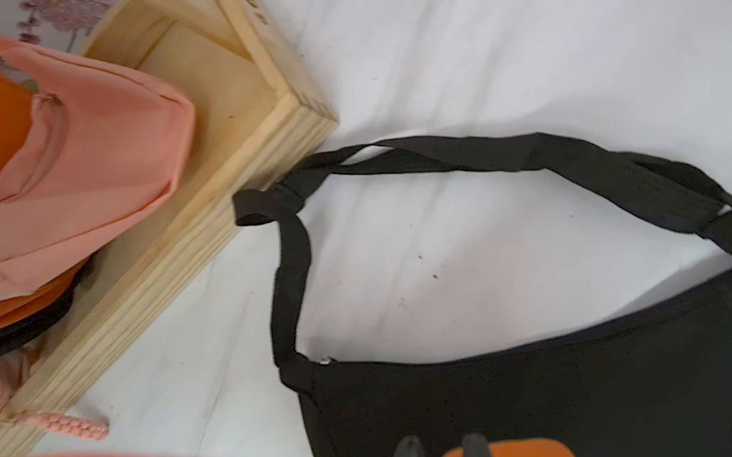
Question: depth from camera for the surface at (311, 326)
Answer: 15.5 inches

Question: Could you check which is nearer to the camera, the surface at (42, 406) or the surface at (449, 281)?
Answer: the surface at (449, 281)

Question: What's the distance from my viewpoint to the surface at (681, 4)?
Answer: 10.6 inches

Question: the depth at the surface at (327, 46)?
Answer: 16.3 inches

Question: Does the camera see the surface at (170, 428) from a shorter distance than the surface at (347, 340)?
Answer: no

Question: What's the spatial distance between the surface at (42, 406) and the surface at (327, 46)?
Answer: 16.0 inches

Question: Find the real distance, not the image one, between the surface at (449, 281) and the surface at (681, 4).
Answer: 9.0 inches

